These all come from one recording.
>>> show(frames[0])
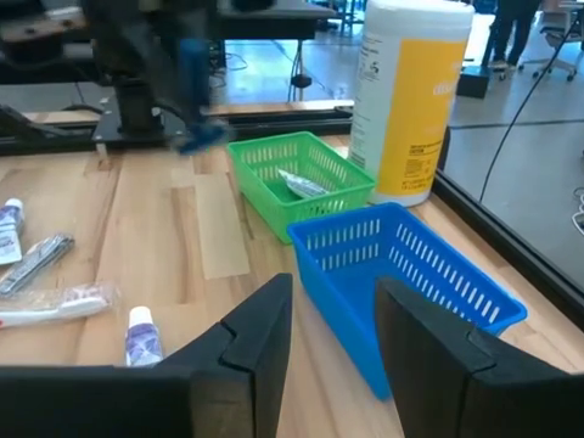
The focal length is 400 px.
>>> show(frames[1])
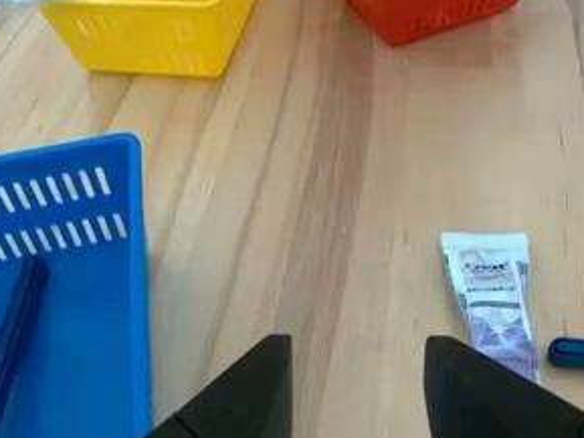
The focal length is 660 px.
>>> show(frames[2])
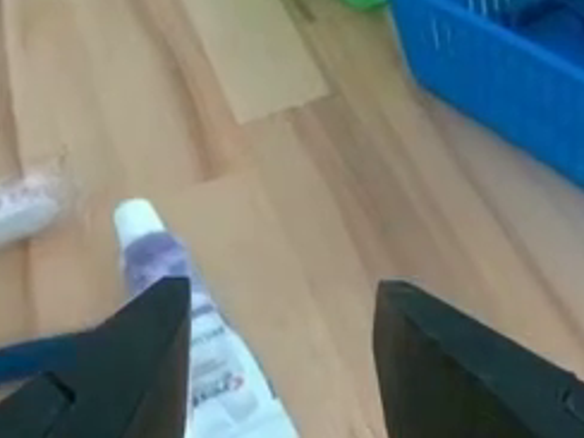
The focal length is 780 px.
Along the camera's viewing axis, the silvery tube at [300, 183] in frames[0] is 0.453 metres out.
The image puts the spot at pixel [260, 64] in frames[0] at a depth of 4.086 metres.
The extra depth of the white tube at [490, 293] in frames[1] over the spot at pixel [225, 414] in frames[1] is 0.181 metres.
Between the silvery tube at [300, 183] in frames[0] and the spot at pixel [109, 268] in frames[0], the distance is 0.216 metres.
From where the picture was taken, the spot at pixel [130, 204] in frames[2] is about 0.271 metres away.
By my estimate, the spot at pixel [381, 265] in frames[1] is 0.289 metres from the camera.
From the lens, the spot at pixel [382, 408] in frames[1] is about 0.245 metres away.
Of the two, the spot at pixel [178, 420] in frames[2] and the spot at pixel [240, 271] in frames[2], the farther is the spot at pixel [240, 271] in frames[2].
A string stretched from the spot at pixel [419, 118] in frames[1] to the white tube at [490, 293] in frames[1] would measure 0.124 metres.
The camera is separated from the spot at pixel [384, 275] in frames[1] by 0.285 metres.
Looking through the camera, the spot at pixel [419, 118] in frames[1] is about 0.349 metres away.
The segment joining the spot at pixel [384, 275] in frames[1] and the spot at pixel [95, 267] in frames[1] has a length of 0.131 metres.
